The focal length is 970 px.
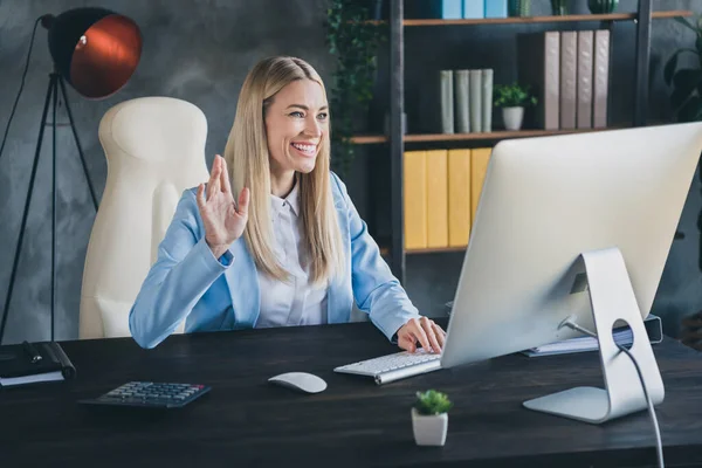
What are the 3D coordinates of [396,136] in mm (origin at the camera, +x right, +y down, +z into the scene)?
(162, -350, 3492)

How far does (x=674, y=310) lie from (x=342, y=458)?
3.18 m

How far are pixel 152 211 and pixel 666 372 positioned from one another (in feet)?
4.68

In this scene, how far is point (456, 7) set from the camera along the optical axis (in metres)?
3.46

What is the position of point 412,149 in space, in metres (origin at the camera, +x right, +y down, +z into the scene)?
(0.25, -0.34, 3.89)

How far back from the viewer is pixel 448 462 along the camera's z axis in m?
1.36

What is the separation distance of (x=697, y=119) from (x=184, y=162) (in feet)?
6.94

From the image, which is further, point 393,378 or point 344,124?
point 344,124

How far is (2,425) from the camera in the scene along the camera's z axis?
1.53 m

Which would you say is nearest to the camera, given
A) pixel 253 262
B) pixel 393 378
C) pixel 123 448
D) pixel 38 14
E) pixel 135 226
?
pixel 123 448

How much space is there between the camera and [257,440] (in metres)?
1.45

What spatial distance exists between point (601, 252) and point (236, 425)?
64cm

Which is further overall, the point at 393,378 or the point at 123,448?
the point at 393,378

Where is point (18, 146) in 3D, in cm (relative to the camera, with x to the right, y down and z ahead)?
(-122, -32, 358)

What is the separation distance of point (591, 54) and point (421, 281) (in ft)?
3.71

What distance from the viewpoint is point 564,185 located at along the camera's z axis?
1.46 meters

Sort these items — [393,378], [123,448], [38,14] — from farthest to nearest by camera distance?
[38,14], [393,378], [123,448]

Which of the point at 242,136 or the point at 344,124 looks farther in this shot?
the point at 344,124

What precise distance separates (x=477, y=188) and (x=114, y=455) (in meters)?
2.42

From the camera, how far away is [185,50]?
365 cm

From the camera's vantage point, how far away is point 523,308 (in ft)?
5.05

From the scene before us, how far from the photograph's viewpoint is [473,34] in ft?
12.6

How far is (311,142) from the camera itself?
225 cm
